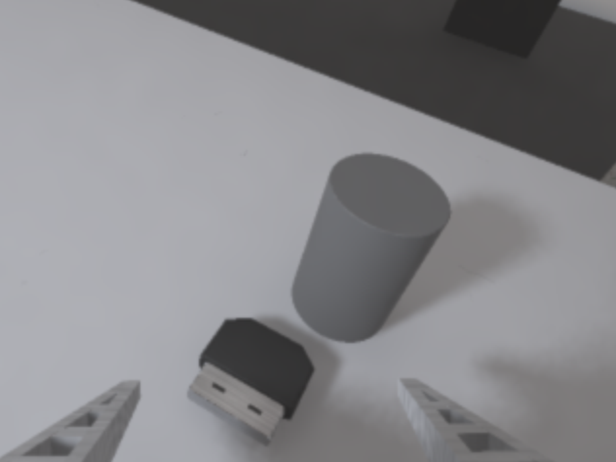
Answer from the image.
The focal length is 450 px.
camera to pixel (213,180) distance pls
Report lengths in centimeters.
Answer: 22.1 cm
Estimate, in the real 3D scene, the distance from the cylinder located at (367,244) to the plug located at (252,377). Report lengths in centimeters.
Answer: 5.6 cm
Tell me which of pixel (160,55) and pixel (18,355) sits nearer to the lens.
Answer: pixel (18,355)
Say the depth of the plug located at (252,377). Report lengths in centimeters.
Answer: 14.4 cm
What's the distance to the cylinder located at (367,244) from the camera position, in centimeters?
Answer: 13.7 cm
